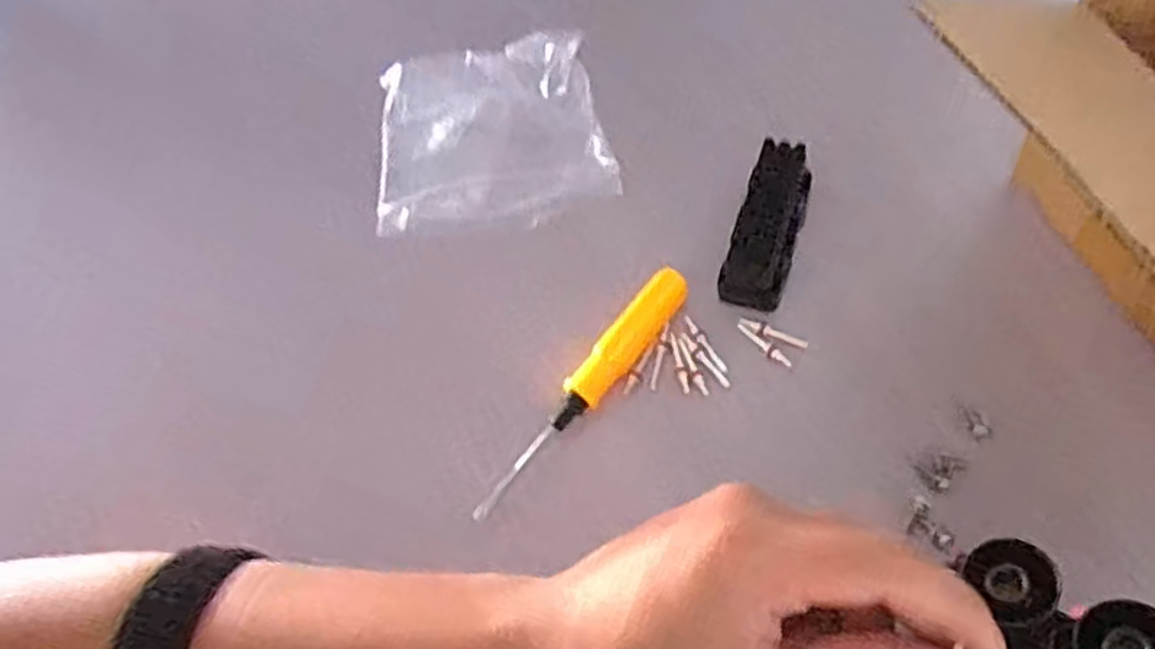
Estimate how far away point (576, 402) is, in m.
0.336
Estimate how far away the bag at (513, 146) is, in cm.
39.0
